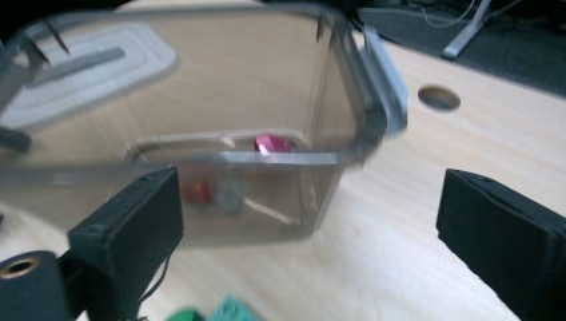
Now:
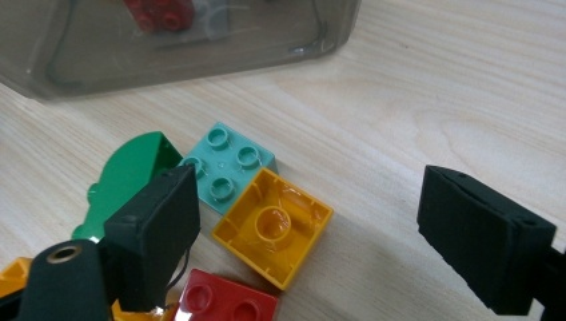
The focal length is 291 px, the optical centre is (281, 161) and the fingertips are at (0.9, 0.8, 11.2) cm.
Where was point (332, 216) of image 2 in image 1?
out of view
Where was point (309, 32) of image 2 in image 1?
[295, 211]
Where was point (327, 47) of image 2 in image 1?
[307, 228]
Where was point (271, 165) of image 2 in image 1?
out of view
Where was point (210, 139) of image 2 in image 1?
[223, 310]
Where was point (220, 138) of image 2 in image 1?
[231, 311]
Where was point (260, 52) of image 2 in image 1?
[261, 230]
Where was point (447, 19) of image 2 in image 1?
[387, 212]
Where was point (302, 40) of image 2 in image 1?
[290, 221]
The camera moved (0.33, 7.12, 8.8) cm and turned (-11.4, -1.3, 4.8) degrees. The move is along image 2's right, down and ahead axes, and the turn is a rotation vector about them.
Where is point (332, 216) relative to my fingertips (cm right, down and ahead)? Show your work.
In image 1: out of view, so can't triangulate
Depth by eye: about 12.4 cm
Right of the camera = (x - centre x) * depth / focal length = (332 - 281) * 12.4 / 291 = 2.2 cm
Down from the camera = (y - centre y) * depth / focal length = (216 - 161) * 12.4 / 291 = 2.3 cm
Offset = (right, down, depth) - fingertips = (2.2, 2.3, 12.4) - (0.9, 0.8, 11.2) = (1.3, 1.5, 1.2) cm
Would closing now pinch that exact spot? maybe
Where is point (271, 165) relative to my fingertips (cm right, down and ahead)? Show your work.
In image 1: out of view, so can't triangulate
Depth by eye: about 12.1 cm
Right of the camera = (x - centre x) * depth / focal length = (271 - 281) * 12.1 / 291 = -0.4 cm
Down from the camera = (y - centre y) * depth / focal length = (165 - 161) * 12.1 / 291 = 0.2 cm
Offset = (right, down, depth) - fingertips = (-0.4, 0.2, 12.1) - (0.9, 0.8, 11.2) = (-1.3, -0.6, 0.9) cm
Would closing now pinch that exact spot? maybe
